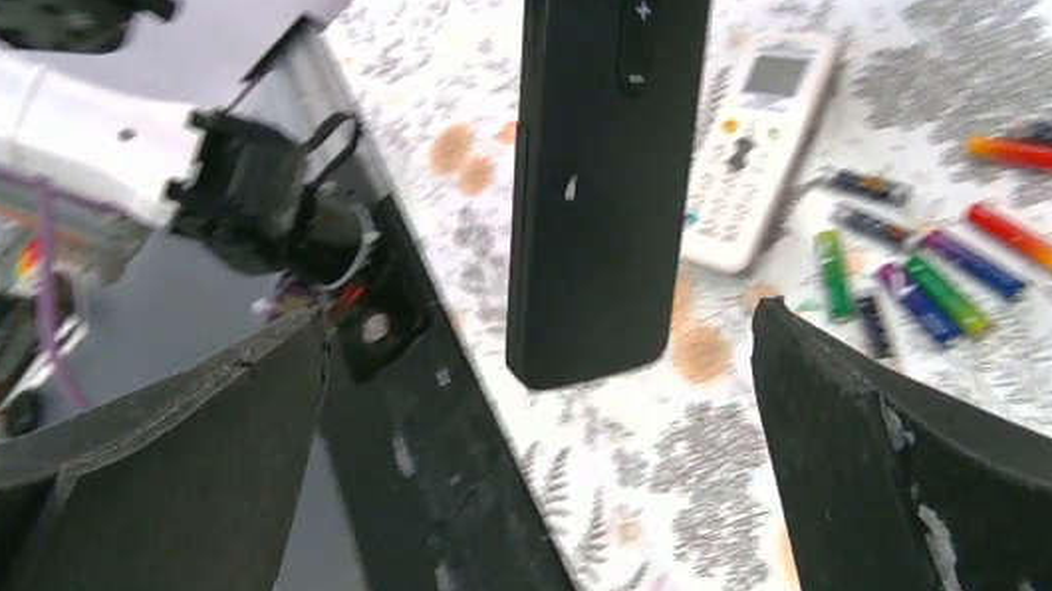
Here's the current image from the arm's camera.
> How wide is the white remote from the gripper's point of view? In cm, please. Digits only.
5.0
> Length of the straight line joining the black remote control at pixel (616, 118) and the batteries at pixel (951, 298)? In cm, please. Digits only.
23.5
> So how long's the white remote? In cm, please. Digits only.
13.1
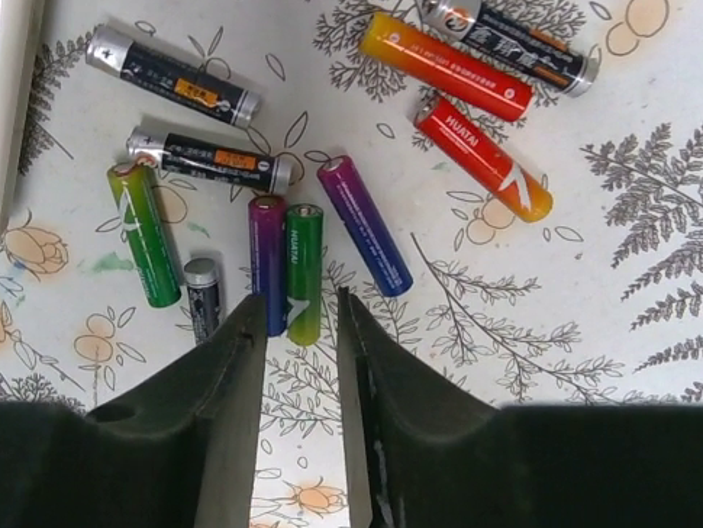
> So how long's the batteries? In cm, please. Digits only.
4.3
